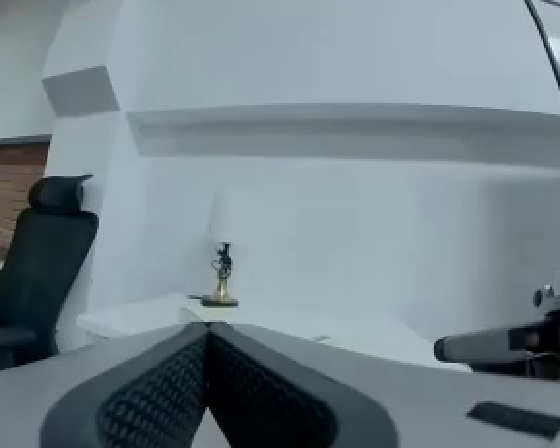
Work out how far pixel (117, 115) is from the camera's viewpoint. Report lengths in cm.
Close to 103.6cm.
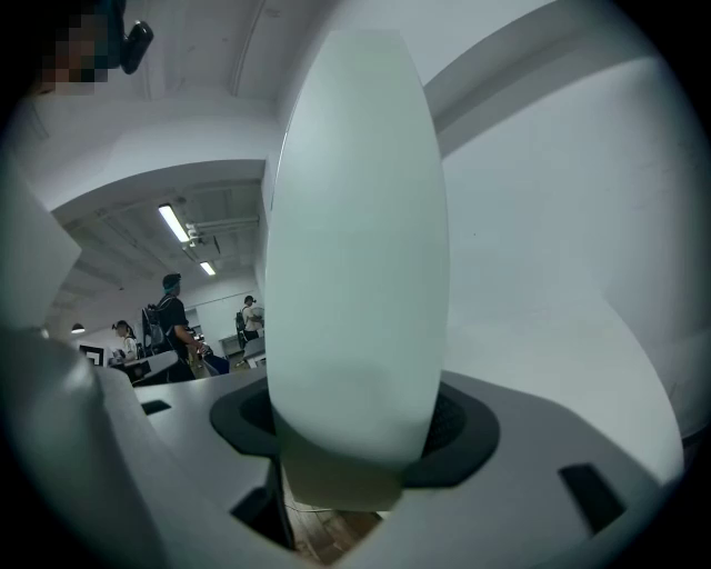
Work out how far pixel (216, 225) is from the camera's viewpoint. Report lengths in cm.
Close to 244.9cm.
